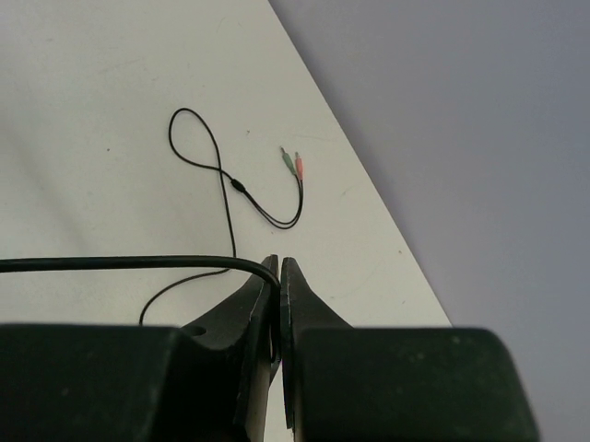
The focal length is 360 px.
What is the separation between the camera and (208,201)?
46.2cm

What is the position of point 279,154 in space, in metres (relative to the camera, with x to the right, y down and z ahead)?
(-0.023, -0.107, 0.535)

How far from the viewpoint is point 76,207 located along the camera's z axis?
39.0cm

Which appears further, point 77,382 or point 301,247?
point 301,247

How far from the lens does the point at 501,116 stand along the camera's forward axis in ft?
1.402

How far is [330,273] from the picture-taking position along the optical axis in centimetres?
51.4

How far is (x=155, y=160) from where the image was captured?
44.6 centimetres

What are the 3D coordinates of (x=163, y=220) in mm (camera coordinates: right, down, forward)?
(-157, -7, 429)

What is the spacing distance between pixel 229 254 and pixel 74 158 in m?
0.207

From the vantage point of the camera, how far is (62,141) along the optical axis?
0.402m

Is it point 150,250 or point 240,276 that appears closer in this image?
point 150,250

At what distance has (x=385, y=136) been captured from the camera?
1.847 ft

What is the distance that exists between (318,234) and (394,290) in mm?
152

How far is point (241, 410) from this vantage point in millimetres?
65

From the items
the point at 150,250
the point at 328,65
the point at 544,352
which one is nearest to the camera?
the point at 150,250

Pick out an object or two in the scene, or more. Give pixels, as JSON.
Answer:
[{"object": "cable", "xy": [120, 263]}]

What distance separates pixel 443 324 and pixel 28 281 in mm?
568

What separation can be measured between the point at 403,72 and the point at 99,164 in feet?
1.354
